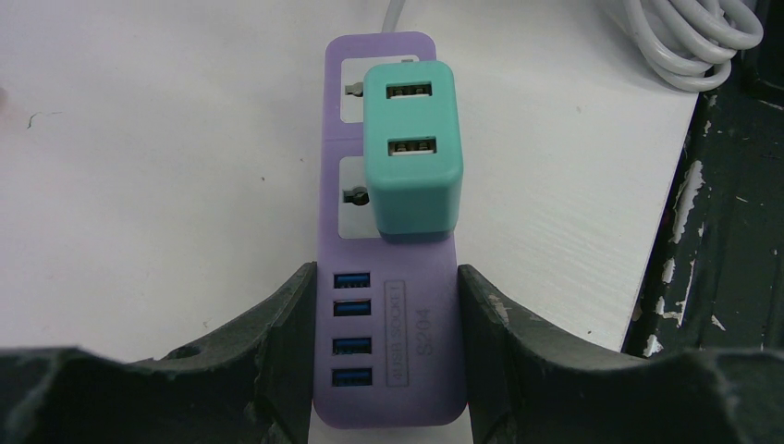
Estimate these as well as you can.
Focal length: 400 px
Give your best guess for how wide the teal plug is. Measure in centimeters. Digits only. 2.4
longest dimension the teal plug
Measure in centimeters. Digits only. 5.7
Find the distance between the purple socket strip at column 412, row 393 and the teal plug at column 412, row 127. Measure in centimeters. Digits only. 7.9
